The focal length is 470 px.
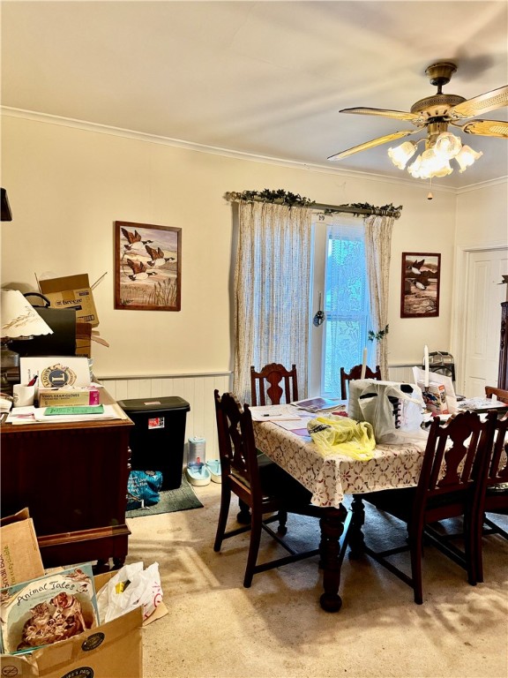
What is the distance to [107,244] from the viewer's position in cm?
363

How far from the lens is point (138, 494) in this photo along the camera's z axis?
128 inches

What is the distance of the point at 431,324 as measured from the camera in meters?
5.09

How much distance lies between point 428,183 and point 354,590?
403cm

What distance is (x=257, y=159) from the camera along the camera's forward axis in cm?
411

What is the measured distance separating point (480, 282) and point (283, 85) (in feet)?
10.6

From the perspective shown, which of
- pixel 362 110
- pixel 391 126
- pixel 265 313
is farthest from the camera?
pixel 265 313

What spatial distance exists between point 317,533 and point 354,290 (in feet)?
8.11

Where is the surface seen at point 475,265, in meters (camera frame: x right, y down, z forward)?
(2.37, -0.79, 4.98)

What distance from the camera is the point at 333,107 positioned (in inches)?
121

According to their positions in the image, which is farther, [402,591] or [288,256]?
[288,256]

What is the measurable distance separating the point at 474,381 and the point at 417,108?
3407 mm

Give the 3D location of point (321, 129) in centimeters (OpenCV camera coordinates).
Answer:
(50, -155, 346)

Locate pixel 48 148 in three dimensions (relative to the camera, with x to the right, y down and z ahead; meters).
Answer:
(-1.49, -1.38, 3.38)

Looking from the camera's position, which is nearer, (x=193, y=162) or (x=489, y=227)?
(x=193, y=162)

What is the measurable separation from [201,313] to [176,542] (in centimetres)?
188

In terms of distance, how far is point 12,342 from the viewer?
2.54 m

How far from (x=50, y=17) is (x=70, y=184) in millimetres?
1441

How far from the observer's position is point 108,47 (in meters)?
2.39

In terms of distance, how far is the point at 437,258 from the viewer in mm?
5012

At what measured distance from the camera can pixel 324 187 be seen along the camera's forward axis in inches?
174

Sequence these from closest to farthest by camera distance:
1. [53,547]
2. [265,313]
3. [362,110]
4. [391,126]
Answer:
[53,547], [362,110], [391,126], [265,313]

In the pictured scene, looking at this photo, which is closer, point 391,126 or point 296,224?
point 391,126
